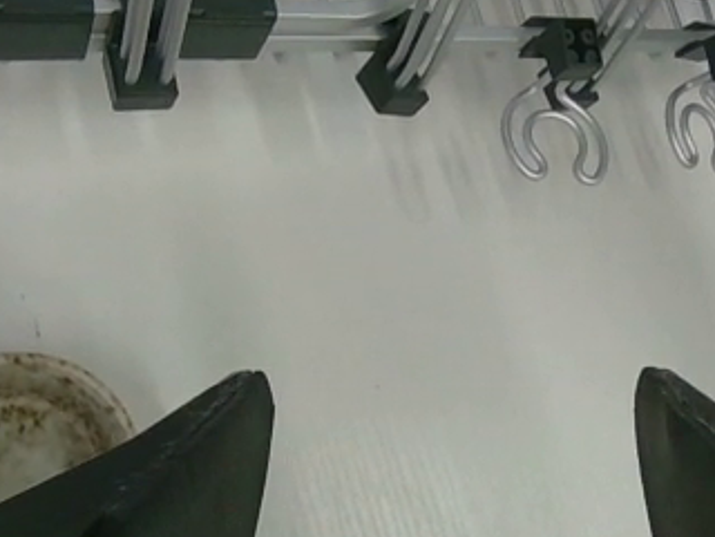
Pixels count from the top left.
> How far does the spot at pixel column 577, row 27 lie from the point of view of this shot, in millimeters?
337 millimeters
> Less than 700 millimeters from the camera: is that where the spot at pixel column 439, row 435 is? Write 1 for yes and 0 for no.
1
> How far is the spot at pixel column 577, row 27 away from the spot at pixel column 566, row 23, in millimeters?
6 millimeters
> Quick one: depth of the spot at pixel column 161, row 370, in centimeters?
32.5 centimeters
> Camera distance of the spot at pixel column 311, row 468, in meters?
0.334 meters
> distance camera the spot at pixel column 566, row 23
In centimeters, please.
33.4 centimeters
